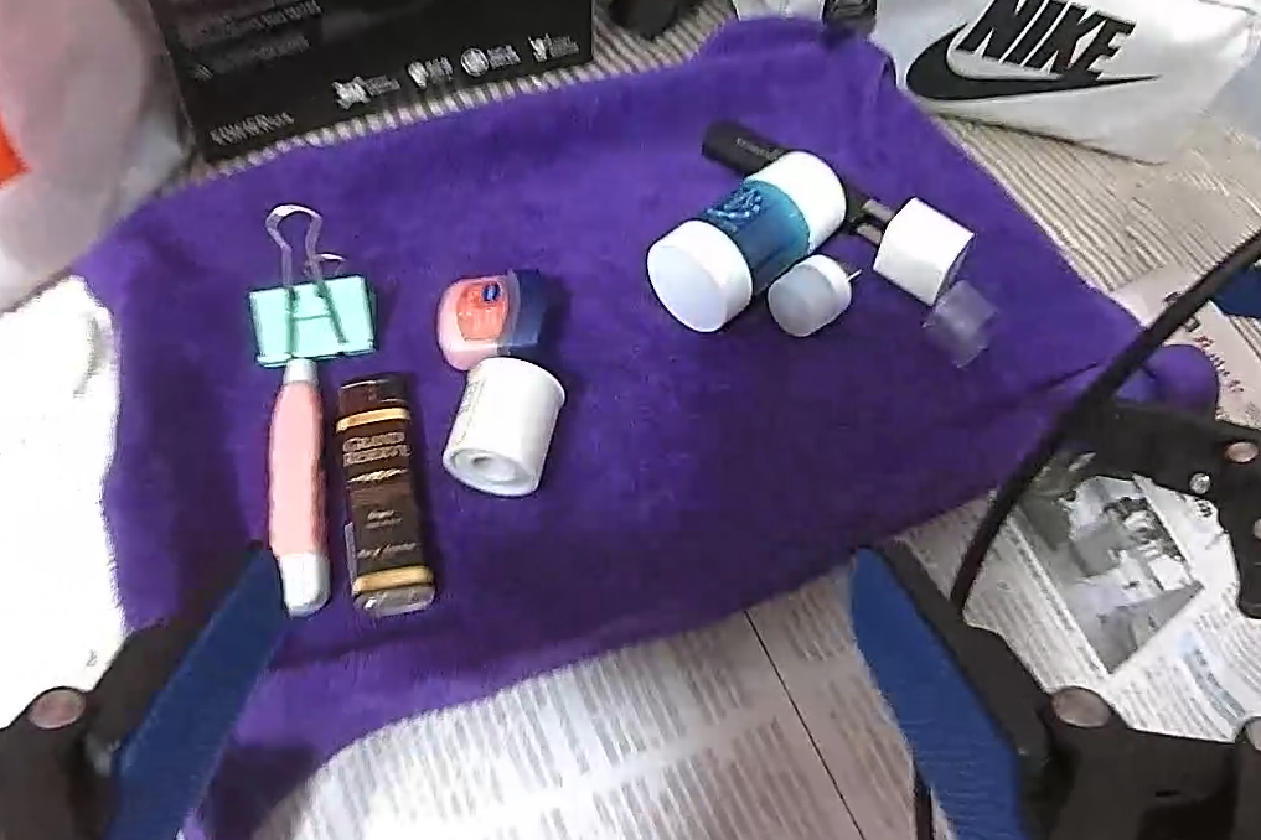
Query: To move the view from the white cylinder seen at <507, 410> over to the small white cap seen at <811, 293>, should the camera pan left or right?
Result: Right
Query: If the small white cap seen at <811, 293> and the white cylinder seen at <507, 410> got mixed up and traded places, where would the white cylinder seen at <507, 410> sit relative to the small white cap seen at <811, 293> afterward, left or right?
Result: Right
